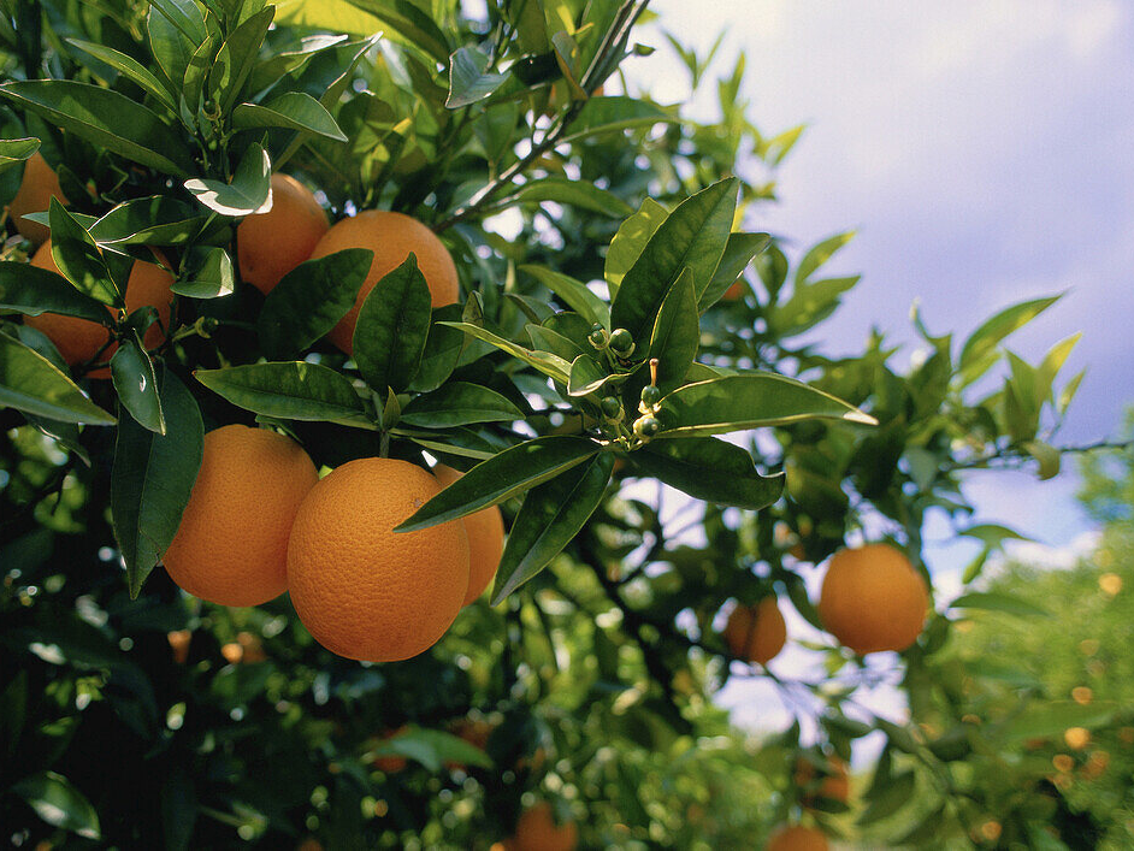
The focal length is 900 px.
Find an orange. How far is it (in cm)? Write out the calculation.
Position in the image: (374, 561)
Endpoints: (356, 461), (394, 660)
Size in pixels = √((394 − 356)² + (660 − 461)²) = 203 px
True size ≈ 8.1 cm
Depth = focal length × true size / size in pixels = 900 × 8.1 / 203 = 35.9 cm
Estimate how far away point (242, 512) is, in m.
0.378
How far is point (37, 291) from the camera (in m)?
0.361
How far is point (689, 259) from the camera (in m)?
0.351
